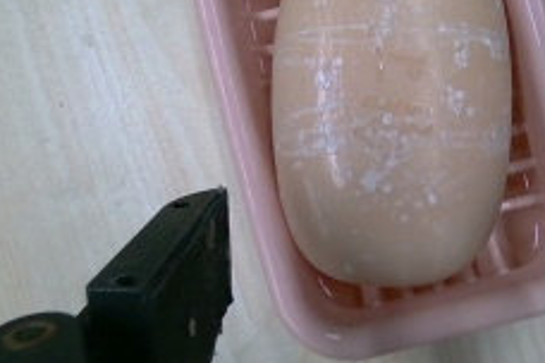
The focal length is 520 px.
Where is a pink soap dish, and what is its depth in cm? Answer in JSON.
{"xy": [354, 321], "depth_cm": 13.2}
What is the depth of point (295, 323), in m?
0.129
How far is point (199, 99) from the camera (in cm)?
16.2
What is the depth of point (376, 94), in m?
0.114
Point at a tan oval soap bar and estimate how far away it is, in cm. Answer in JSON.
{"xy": [390, 51], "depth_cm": 11.4}
